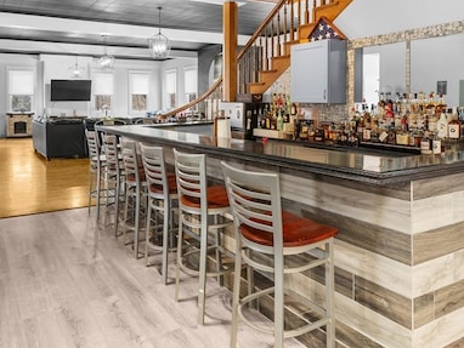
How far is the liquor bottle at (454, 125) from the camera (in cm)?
375.6
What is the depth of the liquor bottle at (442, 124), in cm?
382.4
